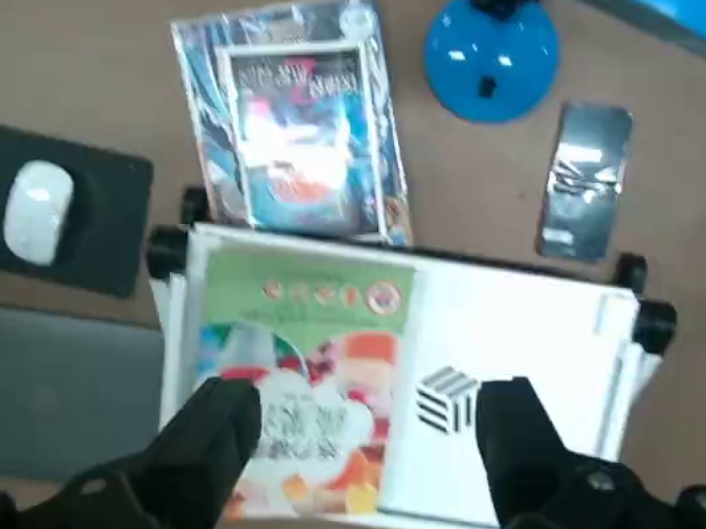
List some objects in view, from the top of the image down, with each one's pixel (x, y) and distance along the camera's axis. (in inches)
white computer mouse: [40, 195]; 21.4 in
colorful food flyer: [319, 338]; 17.1 in

